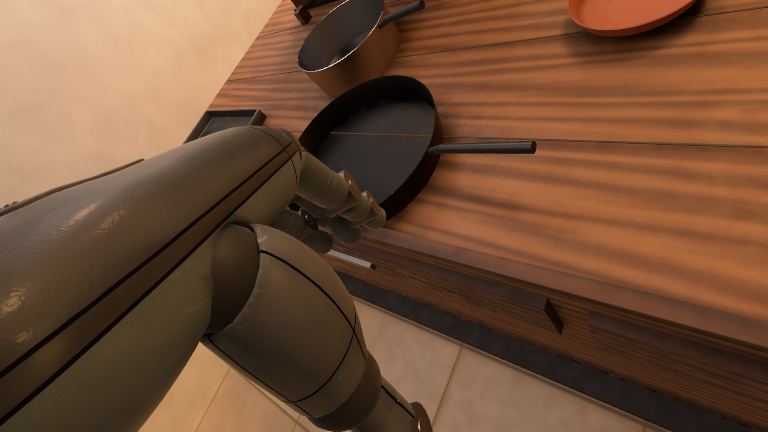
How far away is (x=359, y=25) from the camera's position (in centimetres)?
125.9

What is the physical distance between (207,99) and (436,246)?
12.437ft

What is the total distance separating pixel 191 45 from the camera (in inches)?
139.47

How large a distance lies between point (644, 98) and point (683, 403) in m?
0.89

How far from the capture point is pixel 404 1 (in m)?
1.25

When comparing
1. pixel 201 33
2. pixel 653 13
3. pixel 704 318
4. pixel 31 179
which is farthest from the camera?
pixel 201 33

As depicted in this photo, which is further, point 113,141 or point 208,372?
point 113,141

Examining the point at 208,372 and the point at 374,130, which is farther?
the point at 208,372

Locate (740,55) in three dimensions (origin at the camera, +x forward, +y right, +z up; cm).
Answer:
(59.6, 57.5, 25.9)

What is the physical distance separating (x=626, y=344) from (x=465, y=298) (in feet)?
1.17

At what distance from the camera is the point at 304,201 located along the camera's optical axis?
0.704ft

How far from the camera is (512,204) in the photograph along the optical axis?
0.68 m

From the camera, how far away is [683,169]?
559 millimetres

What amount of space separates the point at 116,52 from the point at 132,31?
0.23 metres

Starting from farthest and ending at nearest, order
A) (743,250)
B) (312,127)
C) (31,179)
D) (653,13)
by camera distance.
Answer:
(31,179)
(312,127)
(653,13)
(743,250)

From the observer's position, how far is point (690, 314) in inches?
17.70

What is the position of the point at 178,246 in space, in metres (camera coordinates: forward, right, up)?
(0.071, -0.040, -0.006)

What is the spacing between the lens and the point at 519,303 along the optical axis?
72.2 centimetres

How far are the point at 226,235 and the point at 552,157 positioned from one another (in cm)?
69.9

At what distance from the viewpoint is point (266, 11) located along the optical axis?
4052mm

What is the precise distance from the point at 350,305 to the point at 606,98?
2.478 feet

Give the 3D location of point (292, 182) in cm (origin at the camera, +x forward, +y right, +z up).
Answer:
(12.3, -3.0, 1.1)

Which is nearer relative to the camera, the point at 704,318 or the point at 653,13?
the point at 704,318
